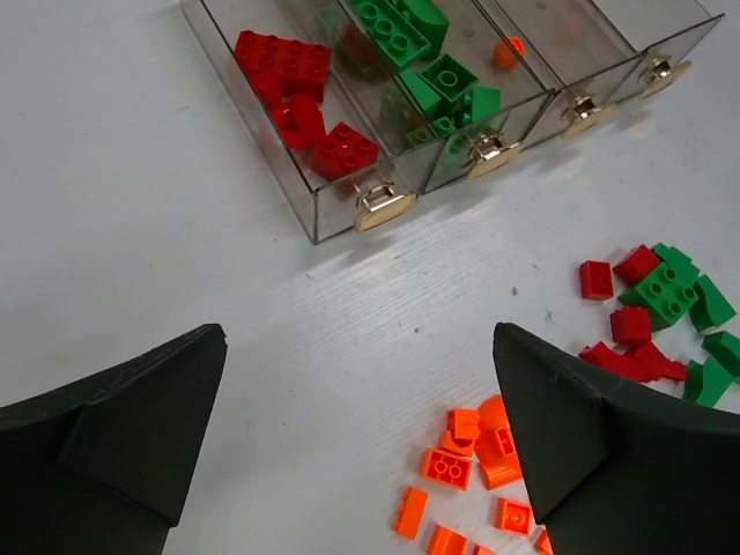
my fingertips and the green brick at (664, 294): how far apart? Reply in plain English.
Measured at the fingertips, my distance to the green brick at (664, 294) is 23.2 centimeters.
